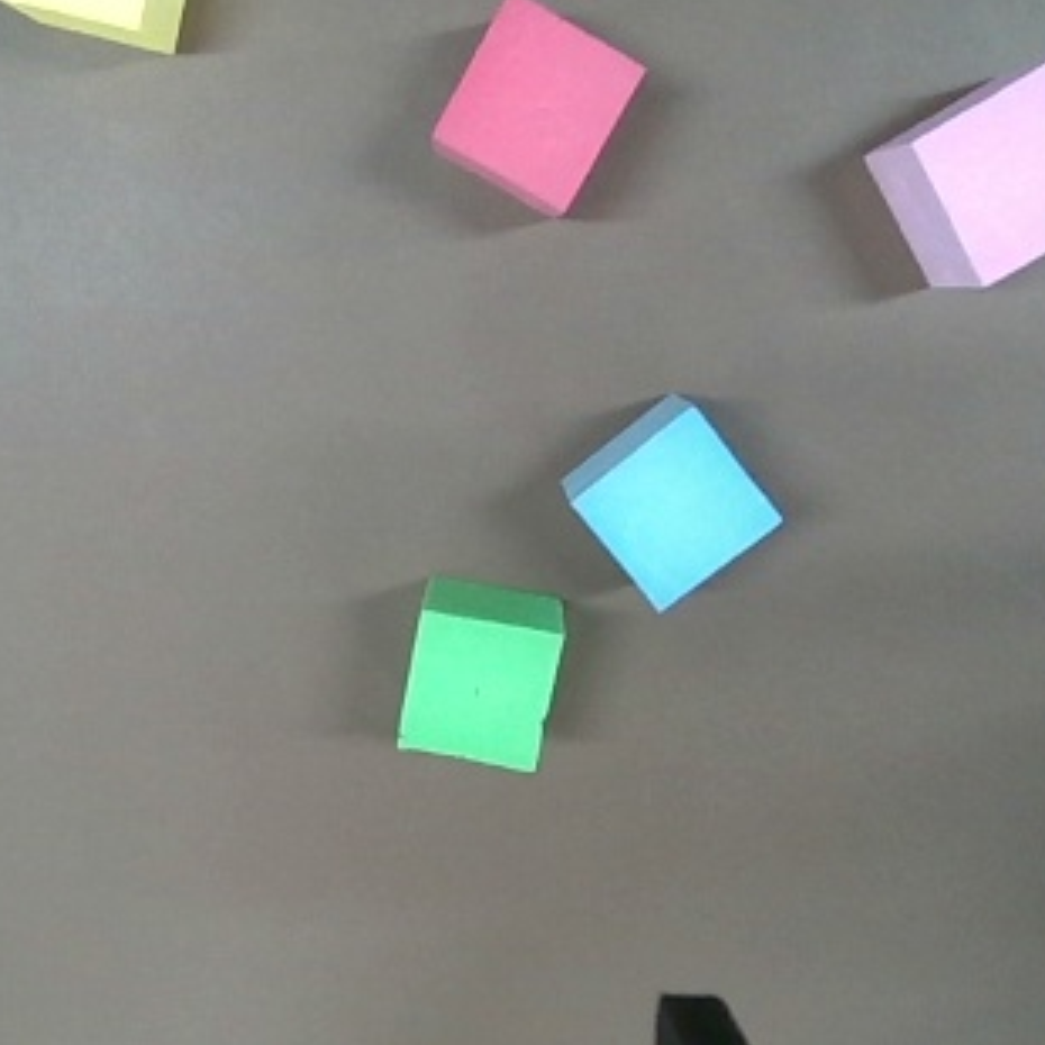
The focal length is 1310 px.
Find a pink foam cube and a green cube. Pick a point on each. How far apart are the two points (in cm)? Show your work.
Pink foam cube: at (530, 116), depth ≈ 49.2 cm
Green cube: at (487, 638), depth ≈ 53.7 cm
Offset across the image ≈ 19.9 cm
Depth offset = 53.7 - 49.2 = 4.5 cm
Total distance = √(offset across the image² + depth offset²) = √(19.9² + 4.5²) = 20.4 cm
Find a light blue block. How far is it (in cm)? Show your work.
Location: (665, 497)
Edges: (610, 549), (730, 456)
Size in the image = √((730 - 610)² + (549 - 456)²) = 152 px
Physical size ≈ 5.9 cm
Depth = focal length · physical size / size in the image = 1310 · 5.9 / 152 = 50.8 cm
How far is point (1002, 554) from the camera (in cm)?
57.0
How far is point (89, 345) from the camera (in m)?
0.587
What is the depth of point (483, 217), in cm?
55.9
